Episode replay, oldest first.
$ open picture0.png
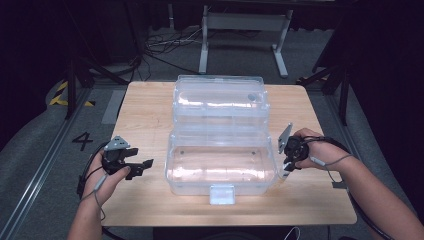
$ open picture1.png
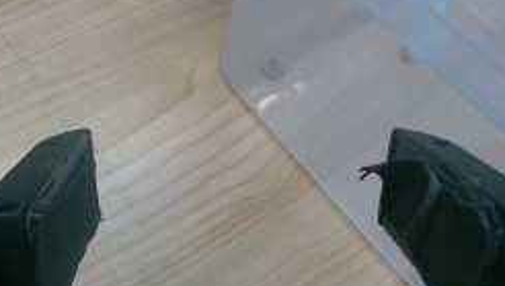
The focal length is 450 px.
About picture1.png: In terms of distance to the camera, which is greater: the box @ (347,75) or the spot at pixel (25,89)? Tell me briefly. The spot at pixel (25,89) is farther.
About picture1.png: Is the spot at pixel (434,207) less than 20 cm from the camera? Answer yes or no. Yes
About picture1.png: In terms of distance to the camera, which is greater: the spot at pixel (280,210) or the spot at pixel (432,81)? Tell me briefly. The spot at pixel (280,210) is further.
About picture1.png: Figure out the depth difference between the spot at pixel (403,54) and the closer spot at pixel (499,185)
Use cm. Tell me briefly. The spot at pixel (403,54) sits 6.1 cm further back.
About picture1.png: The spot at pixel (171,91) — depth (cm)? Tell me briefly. It's about 21.9 cm away.
